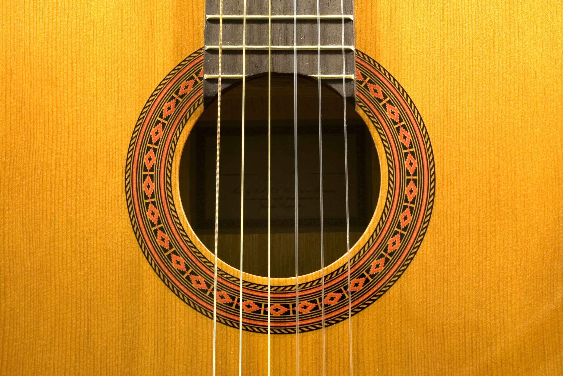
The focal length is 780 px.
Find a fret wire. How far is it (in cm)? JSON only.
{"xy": [281, 46], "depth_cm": 30.2}
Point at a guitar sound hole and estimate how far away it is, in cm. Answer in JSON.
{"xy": [280, 177], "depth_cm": 37.5}
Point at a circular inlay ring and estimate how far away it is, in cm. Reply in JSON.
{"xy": [364, 255], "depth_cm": 29.8}
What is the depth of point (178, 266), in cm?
29.8
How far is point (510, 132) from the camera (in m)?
0.303
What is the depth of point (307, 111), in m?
0.373
